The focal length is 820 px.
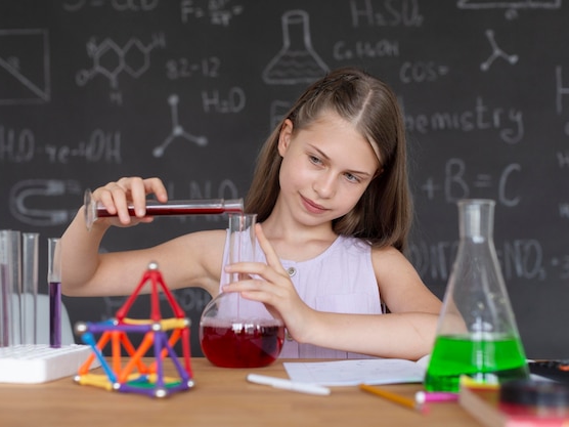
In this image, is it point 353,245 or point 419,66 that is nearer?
point 353,245

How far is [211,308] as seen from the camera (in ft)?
3.54

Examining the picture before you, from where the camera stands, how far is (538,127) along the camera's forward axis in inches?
121

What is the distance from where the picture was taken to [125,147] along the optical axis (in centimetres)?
315

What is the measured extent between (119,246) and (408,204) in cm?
155

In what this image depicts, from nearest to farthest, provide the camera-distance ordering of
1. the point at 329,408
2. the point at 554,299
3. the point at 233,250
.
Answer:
the point at 329,408
the point at 233,250
the point at 554,299

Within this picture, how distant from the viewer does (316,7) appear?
10.3ft

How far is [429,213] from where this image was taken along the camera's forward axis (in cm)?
310

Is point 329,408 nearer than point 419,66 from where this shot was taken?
Yes

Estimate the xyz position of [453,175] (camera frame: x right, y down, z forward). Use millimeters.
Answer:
(632, -141, 3087)

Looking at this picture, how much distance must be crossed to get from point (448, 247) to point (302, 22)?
40.0 inches

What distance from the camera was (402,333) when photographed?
1.32m

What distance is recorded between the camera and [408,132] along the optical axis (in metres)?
3.08

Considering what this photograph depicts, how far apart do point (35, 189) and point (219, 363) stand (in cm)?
226

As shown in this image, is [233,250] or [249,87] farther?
[249,87]

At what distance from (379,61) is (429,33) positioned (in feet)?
0.72

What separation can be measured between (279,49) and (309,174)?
1613 mm

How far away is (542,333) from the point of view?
3.07 metres

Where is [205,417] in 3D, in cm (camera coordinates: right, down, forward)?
(-7, 19, 75)

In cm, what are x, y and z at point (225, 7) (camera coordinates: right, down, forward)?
(-22, -79, 315)

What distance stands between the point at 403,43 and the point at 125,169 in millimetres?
1157

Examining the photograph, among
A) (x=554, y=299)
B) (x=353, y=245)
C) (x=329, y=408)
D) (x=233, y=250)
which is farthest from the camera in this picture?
(x=554, y=299)

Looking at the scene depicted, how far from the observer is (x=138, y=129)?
10.4ft
